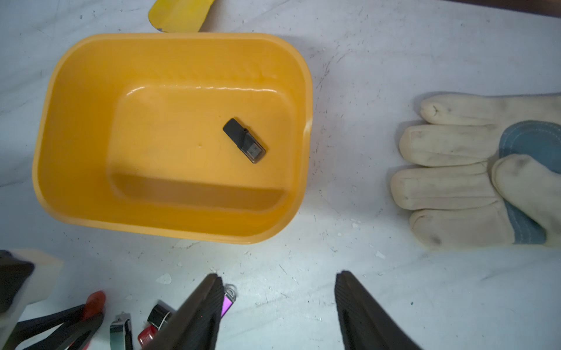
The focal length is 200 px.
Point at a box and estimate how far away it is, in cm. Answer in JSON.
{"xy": [75, 136], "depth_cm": 20.2}
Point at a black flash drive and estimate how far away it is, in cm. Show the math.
Location: (243, 139)
Edge pixels: (227, 121), (260, 158)
Span in pixels = sqrt((260 - 227)**2 + (158 - 121)**2) = 50 px
Physical span ~ 5.3 cm
Distance = focal length * physical span / span in pixels = 200 * 5.3 / 50 = 21.2 cm
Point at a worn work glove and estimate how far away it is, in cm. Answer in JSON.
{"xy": [471, 169], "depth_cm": 19.1}
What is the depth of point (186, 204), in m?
0.227
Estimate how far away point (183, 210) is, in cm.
22.5
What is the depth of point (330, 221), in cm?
20.9
